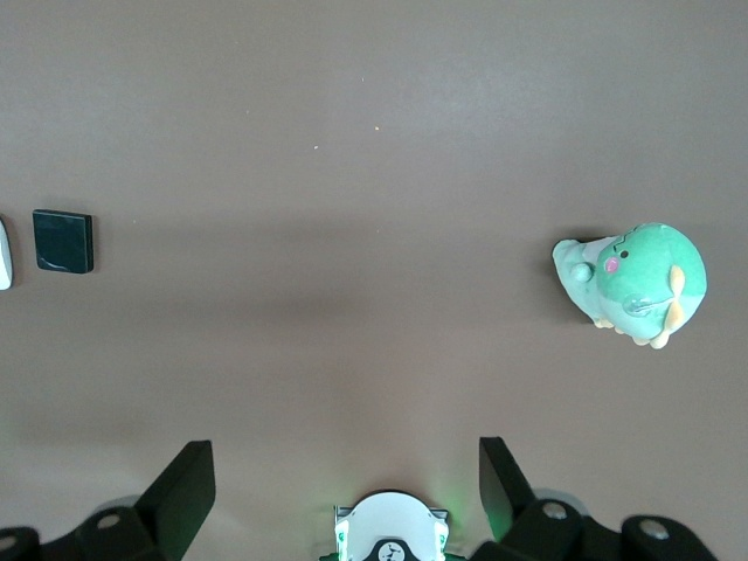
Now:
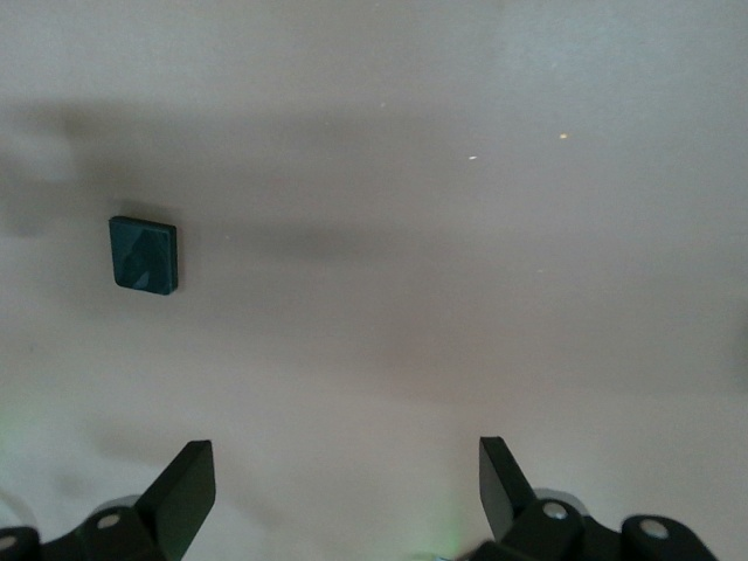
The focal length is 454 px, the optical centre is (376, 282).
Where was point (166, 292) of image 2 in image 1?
[83, 271]
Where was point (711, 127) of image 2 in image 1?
[472, 117]
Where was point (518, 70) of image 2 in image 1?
[337, 83]
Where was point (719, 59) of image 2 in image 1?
[465, 72]
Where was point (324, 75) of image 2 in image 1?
[201, 92]
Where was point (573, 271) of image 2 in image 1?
[401, 229]
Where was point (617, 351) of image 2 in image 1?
[445, 291]
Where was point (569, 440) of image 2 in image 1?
[425, 373]
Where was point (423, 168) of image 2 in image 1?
[281, 157]
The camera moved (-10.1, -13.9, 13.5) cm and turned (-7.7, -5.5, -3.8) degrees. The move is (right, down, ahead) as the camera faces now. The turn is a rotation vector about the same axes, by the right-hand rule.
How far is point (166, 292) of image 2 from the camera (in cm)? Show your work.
In image 1: (83, 271)
Lens distortion: small
Without the rotation = (83, 271) rotated by (7.7, 5.5, 3.8) degrees = (141, 194)
Parallax in y = 194 - 292 = -98 px
Pixels from centre = 194 - 282 = -88 px
Depth = (focal length · move down - pixels from centre · move ahead) / parallax = (454 · (-13.9) - (-88) · 13.5) / (-98) = (-6310.6 - (-1188)) / (-98) = -5122.6 / (-98) = 52.3 cm
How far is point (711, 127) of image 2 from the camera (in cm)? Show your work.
In image 1: (472, 117)
Lens distortion: small
Without the rotation = (472, 117) rotated by (7.7, 5.5, 3.8) degrees = (540, 47)
Parallax in x = 540 - 711 = -171 px
Pixels from centre = 540 - 376 = 164 px
Depth = (focal length · move right - pixels from centre · move ahead) / parallax = (454 · (-10.1) - 164 · 13.5) / (-171) = (-4585.4 - 2214) / (-171) = -6799.4 / (-171) = 39.8 cm
